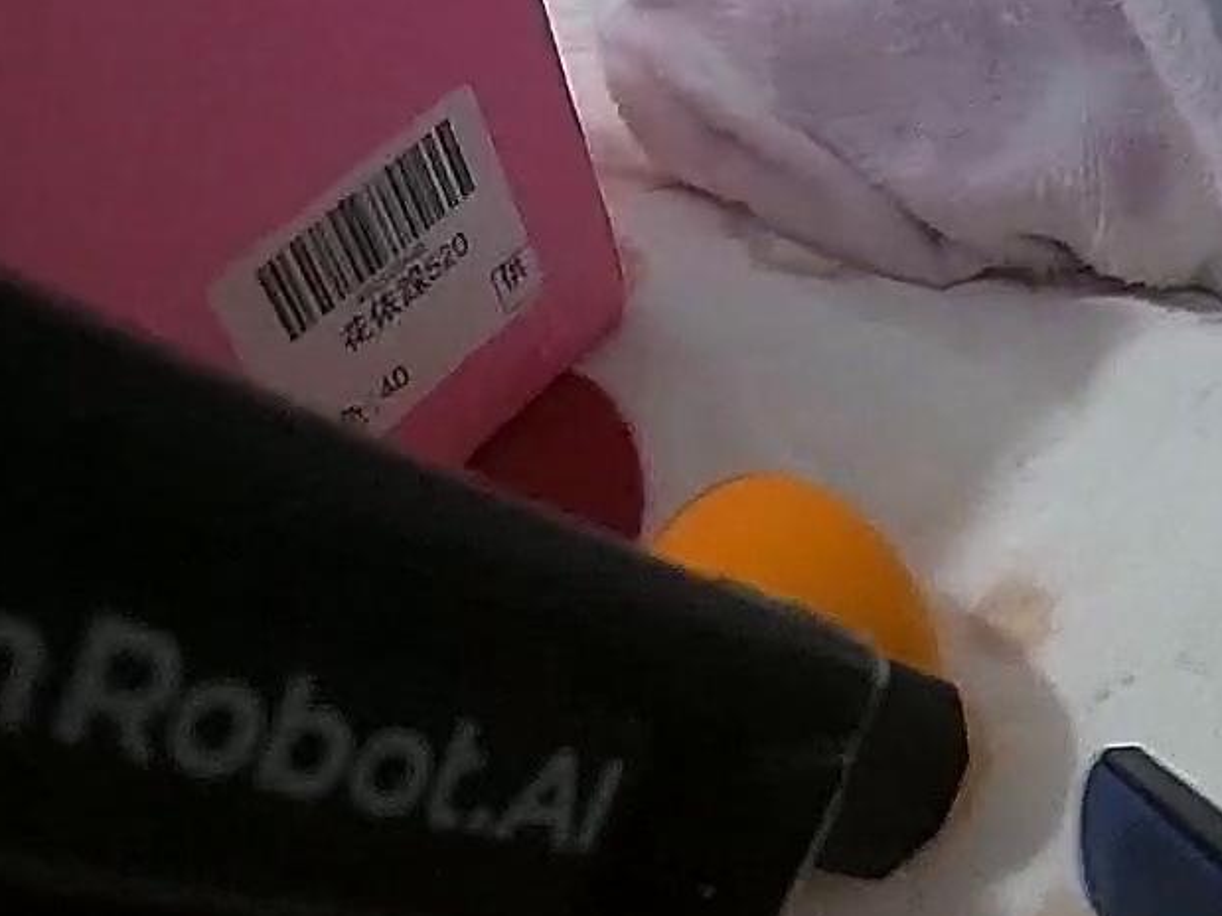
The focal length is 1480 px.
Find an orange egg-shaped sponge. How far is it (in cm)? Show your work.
Location: (774, 537)
Edges: (691, 501), (927, 604)
Size in pixels = √((927 - 691)² + (604 - 501)²) = 257 px
Physical size ≈ 3.1 cm
Distance = focal length · physical size / size in pixels = 1480 · 3.1 / 257 = 17.9 cm
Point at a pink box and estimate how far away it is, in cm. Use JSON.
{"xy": [259, 99], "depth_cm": 17.7}
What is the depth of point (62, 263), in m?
0.16
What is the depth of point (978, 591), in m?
0.20
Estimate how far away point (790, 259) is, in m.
0.26
